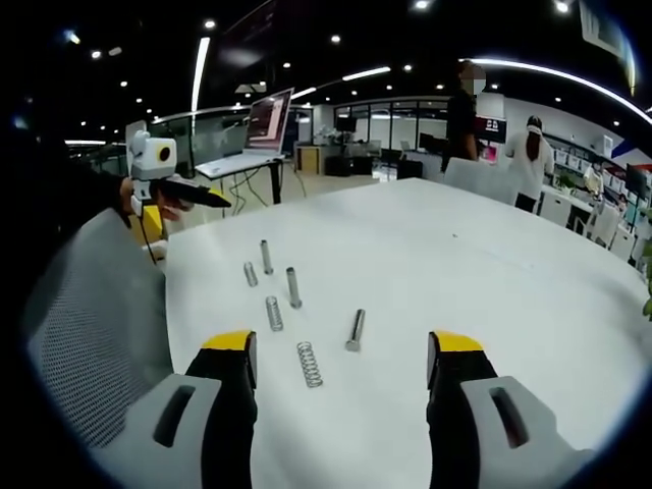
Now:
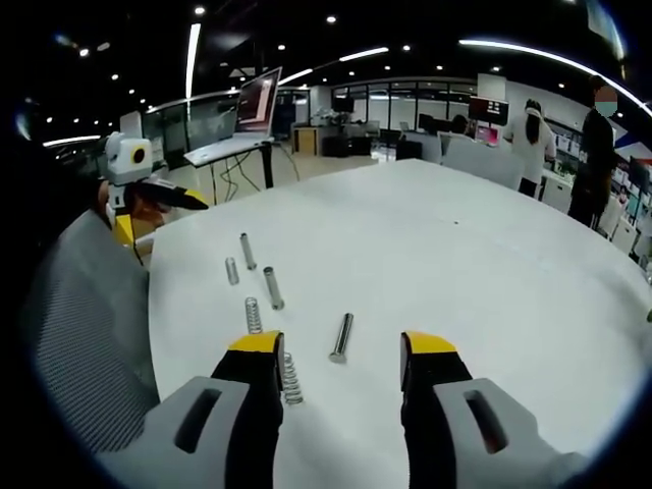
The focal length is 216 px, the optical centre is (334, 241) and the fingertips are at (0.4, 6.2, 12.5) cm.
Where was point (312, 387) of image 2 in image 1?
[329, 373]
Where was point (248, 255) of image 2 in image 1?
[266, 260]
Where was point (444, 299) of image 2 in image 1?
[446, 299]
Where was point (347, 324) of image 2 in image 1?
[360, 318]
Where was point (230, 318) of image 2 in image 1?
[250, 316]
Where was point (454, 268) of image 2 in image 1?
[456, 275]
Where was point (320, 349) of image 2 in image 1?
[336, 340]
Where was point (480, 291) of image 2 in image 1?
[479, 294]
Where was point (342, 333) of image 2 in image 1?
[355, 326]
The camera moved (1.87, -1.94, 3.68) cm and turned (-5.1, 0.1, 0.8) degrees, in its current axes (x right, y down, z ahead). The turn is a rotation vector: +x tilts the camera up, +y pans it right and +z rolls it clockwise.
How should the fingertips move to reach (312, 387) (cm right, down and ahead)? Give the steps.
Match in image 1: (329, 373)
Lens distortion: too large to triangulate
Depth by eye ~ 16.7 cm
Right of the camera ~ -2.1 cm
Down from the camera ~ 13.6 cm
Offset = (right, down, depth) - fingertips = (-2.1, 13.6, 16.7) - (0.4, 6.2, 12.5) = (-2.5, 7.4, 4.2) cm
Is that point where the fingertips would close? no
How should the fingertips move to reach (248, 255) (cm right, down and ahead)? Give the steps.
Match in image 1: (266, 260)
Lens distortion: too large to triangulate
Depth by eye ~ 30.2 cm
Right of the camera ~ -12.8 cm
Down from the camera ~ 2.0 cm
Offset = (right, down, depth) - fingertips = (-12.8, 2.0, 30.2) - (0.4, 6.2, 12.5) = (-13.2, -4.2, 17.7) cm
Is that point where the fingertips would close? no
